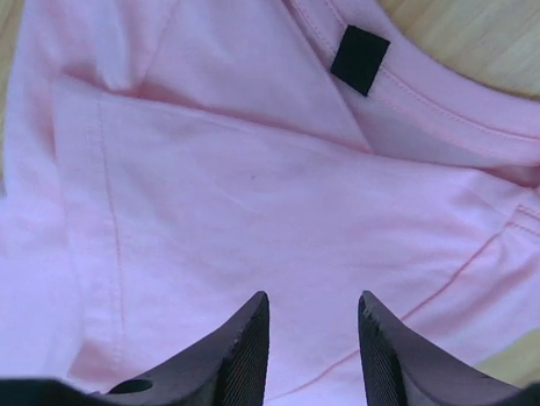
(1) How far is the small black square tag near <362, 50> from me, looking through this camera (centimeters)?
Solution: 15.8cm
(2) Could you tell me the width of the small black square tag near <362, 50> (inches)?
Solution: 0.6in
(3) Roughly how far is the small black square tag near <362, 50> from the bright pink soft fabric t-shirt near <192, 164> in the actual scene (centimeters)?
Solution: 8.6cm
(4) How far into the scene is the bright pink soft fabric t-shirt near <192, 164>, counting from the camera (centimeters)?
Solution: 19.5cm
